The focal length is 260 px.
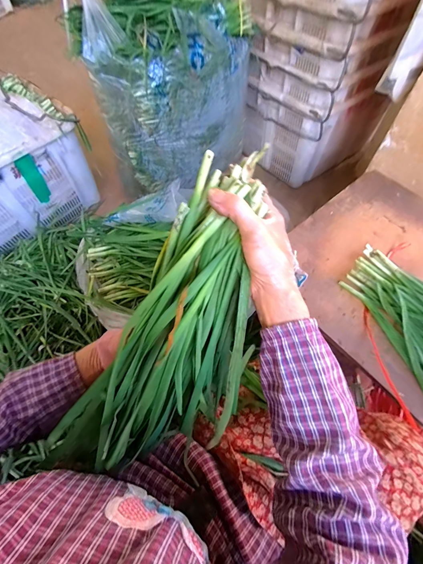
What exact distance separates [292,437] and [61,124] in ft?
3.384

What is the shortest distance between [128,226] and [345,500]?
2.161ft

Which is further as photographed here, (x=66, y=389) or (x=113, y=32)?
(x=113, y=32)

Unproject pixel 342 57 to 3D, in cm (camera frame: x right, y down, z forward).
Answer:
(35.6, -60.8, 71.7)

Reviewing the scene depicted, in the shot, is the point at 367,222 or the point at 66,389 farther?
the point at 367,222

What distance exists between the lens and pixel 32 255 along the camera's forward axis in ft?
2.669

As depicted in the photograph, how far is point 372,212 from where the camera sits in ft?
1.983

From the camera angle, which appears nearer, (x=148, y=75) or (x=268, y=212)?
(x=268, y=212)

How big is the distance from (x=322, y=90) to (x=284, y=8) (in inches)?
9.63

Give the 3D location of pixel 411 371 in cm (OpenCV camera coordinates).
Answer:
(33.7, 15.1, 44.4)

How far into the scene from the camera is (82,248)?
0.665m

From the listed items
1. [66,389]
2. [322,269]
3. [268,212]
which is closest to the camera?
[268,212]

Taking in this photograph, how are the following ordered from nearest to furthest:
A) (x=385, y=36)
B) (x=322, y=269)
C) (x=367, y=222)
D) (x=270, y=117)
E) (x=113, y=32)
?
(x=322, y=269), (x=367, y=222), (x=113, y=32), (x=385, y=36), (x=270, y=117)

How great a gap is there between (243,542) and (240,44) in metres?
1.160

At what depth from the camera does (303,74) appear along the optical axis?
2.732 ft

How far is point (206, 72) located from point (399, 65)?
1.616 ft

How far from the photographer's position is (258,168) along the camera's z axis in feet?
4.056

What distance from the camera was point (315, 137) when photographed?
93.2cm

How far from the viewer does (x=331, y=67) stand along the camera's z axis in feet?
2.489

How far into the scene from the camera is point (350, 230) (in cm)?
58.4

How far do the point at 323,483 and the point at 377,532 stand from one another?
53 millimetres

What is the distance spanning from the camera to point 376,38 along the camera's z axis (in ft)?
2.517

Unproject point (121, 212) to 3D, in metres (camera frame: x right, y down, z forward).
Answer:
(-0.238, -0.184, 0.697)
